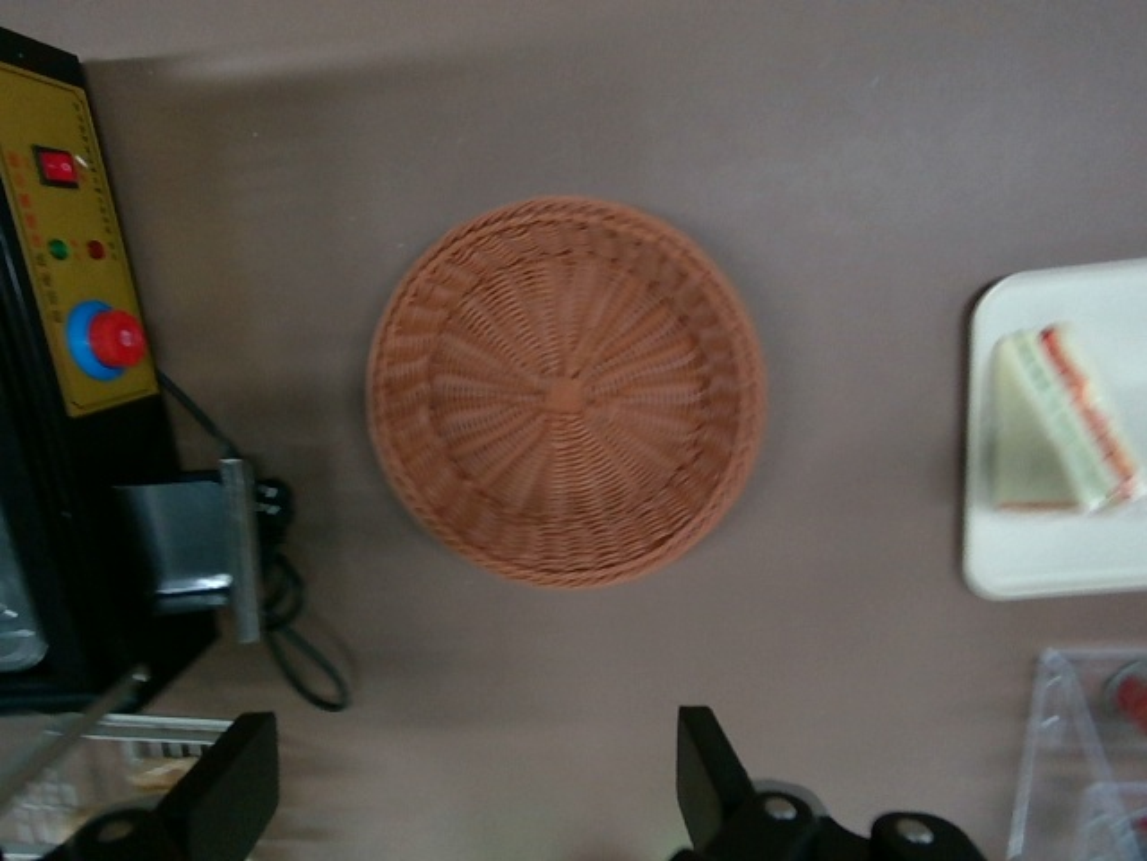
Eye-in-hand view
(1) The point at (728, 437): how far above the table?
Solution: 0.042 m.
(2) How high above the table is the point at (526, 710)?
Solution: 0.000 m.
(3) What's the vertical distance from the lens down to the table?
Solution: 0.559 m.
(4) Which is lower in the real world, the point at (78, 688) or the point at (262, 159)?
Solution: The point at (262, 159).
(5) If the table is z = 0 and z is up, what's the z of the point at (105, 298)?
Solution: 0.047 m.
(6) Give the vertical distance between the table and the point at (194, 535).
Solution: 0.067 m.
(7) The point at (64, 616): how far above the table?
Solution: 0.148 m.
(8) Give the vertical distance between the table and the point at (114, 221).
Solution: 0.018 m.
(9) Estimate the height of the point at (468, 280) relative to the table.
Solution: 0.025 m.
